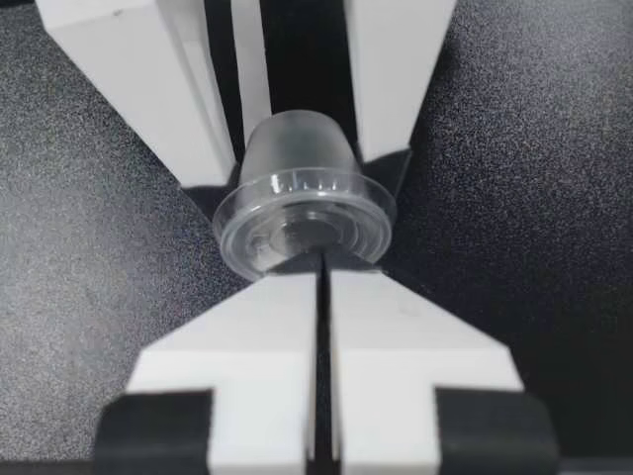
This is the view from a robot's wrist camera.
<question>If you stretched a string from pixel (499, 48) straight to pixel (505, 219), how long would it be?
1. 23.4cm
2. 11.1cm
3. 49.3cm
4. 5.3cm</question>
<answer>4</answer>
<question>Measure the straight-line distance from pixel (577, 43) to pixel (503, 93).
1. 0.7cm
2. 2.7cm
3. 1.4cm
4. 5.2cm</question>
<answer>2</answer>
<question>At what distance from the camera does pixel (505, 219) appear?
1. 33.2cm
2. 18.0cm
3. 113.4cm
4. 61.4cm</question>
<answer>2</answer>
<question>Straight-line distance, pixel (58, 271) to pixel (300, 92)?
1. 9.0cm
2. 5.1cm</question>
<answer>1</answer>
